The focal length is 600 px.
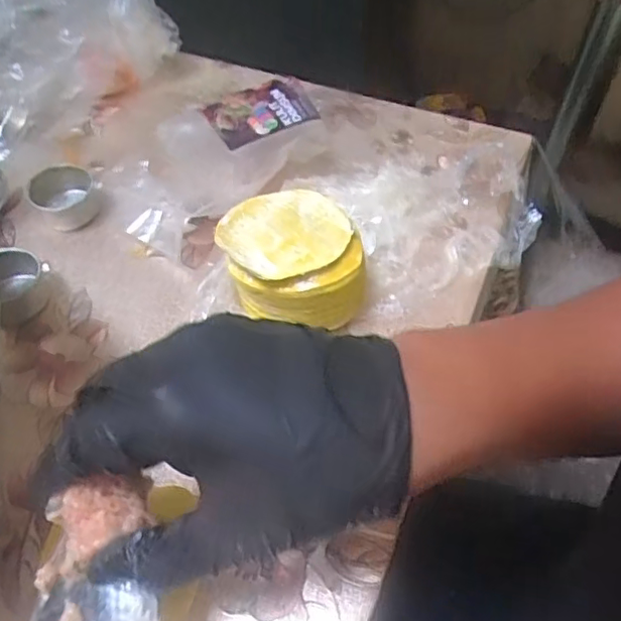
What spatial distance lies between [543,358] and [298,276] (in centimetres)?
13.0

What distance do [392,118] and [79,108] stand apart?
0.25m

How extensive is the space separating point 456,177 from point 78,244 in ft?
0.87

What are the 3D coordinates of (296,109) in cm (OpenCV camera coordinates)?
(-0.9, -13.4, 39.9)

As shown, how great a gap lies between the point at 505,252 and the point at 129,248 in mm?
251

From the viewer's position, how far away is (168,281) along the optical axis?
374 mm

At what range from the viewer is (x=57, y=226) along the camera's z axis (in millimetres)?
404

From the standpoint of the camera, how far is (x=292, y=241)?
325 millimetres

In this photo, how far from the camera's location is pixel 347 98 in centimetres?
50.2

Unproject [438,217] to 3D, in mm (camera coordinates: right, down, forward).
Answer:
(87, -64, 409)

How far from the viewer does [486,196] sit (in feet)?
1.41

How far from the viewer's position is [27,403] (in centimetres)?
32.2

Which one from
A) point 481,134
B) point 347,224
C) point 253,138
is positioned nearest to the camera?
point 347,224

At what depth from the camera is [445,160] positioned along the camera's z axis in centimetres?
45.1

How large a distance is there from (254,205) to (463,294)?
140mm

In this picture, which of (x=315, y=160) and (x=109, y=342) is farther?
(x=315, y=160)

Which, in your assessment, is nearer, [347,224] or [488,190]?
[347,224]

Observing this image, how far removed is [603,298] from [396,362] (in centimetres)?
15.7

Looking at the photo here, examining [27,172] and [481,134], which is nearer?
[27,172]

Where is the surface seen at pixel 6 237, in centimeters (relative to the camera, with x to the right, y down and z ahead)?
(-20.5, -4.9, 40.3)

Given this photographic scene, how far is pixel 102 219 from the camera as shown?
41.2 centimetres

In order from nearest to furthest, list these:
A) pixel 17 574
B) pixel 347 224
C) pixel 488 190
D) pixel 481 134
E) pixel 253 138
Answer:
pixel 17 574 < pixel 347 224 < pixel 253 138 < pixel 488 190 < pixel 481 134

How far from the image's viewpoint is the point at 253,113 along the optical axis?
40.1 centimetres
